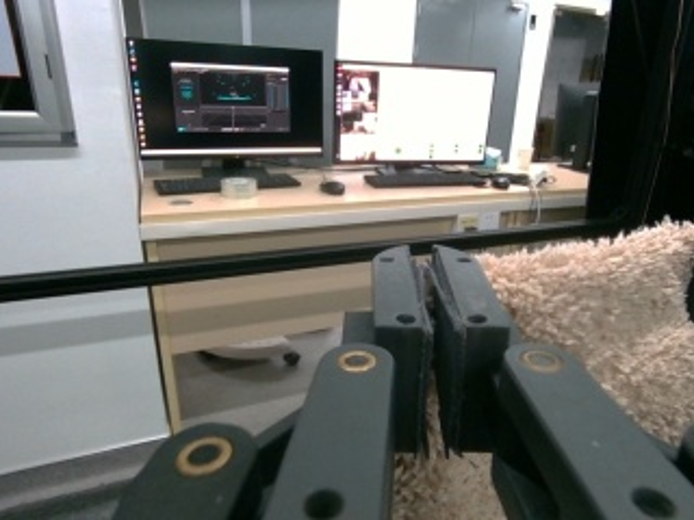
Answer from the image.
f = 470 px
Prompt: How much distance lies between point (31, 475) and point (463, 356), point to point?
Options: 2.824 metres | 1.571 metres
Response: 1.571 metres

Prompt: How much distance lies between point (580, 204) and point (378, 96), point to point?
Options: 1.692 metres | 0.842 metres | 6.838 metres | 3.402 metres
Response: 0.842 metres

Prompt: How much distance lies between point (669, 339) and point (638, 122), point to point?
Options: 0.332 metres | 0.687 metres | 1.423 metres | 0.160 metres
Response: 1.423 metres

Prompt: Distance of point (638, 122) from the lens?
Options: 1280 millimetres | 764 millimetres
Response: 1280 millimetres

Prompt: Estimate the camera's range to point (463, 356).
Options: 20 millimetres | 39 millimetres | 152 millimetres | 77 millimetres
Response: 77 millimetres

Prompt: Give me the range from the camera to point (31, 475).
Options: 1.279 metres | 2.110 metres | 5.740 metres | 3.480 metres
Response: 1.279 metres

